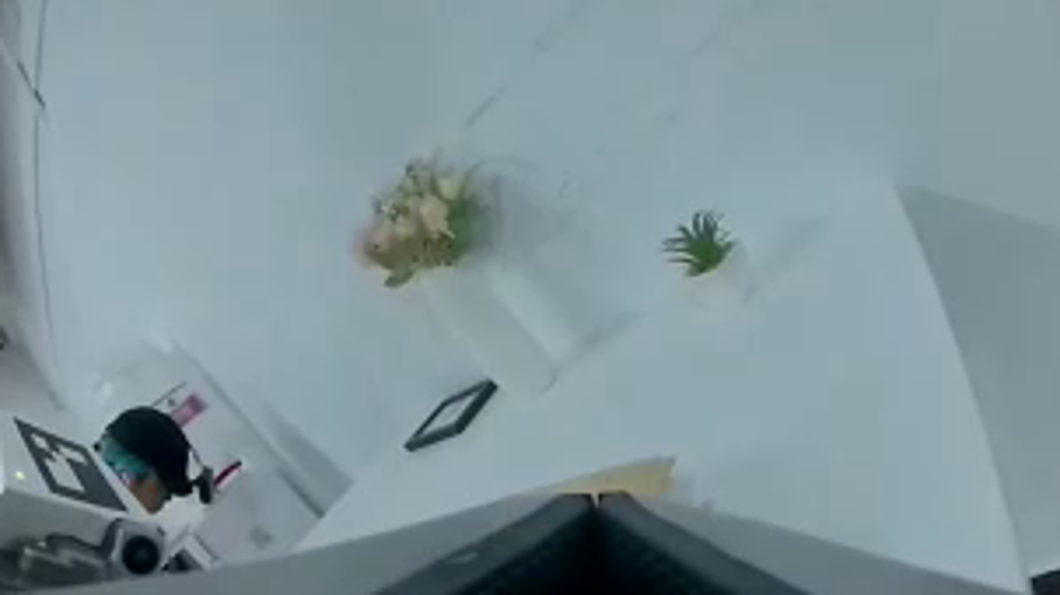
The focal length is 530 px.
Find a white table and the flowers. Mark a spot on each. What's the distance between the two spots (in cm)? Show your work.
White table: at (855, 341), depth ≈ 32.2 cm
Flowers: at (414, 215), depth ≈ 58.1 cm
Gap across the image ≈ 38.8 cm
Depth gap = 58.1 - 32.2 = 25.9 cm
Distance = √(gap across the image² + depth gap²) = √(38.8² + 25.9²) = 46.7 cm
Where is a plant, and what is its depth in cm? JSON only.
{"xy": [697, 246], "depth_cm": 48.6}
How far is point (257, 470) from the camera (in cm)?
126.6
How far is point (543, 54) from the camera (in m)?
0.54
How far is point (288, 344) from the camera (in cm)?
99.7
